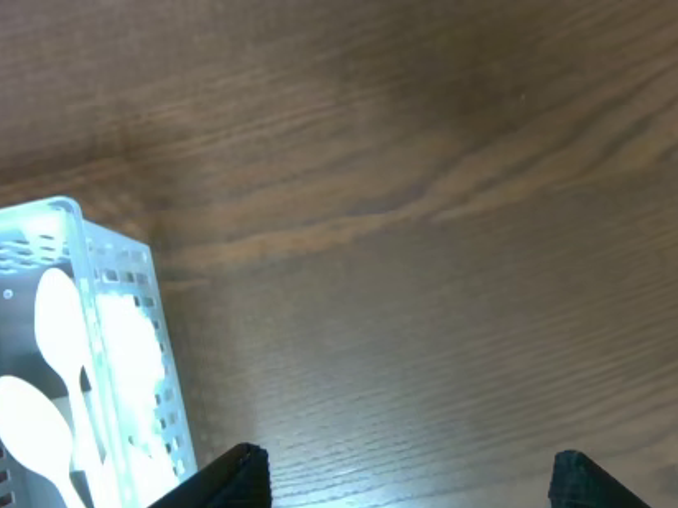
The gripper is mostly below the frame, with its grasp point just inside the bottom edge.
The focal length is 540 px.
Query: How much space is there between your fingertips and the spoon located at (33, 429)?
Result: 301 millimeters away.
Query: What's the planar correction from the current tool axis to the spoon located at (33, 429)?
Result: The gripper should go 214 millimeters left and 125 millimeters down.
